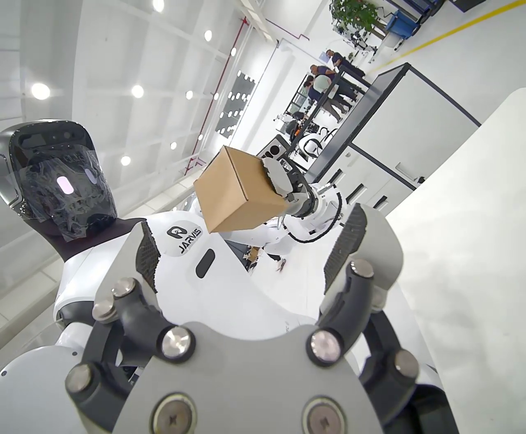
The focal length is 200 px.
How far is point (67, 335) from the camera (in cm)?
25.1
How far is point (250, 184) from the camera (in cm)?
22.7
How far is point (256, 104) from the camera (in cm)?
661.1
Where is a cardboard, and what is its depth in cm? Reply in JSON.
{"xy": [234, 190], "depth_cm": 22.1}
